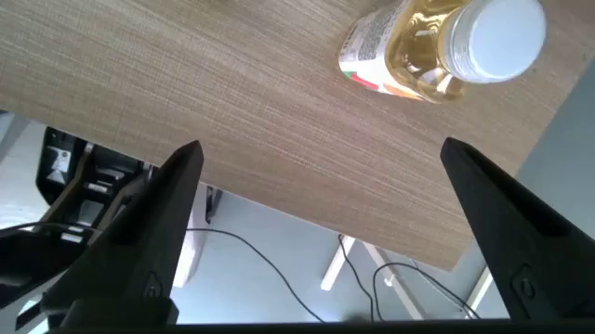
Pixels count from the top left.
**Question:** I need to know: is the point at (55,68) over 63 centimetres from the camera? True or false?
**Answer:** False

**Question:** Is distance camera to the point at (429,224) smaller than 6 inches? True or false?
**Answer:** False

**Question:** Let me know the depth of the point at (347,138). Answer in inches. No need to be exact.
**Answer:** 12 inches

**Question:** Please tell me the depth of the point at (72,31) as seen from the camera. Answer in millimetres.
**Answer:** 254 millimetres

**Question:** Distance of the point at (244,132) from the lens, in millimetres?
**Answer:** 296 millimetres

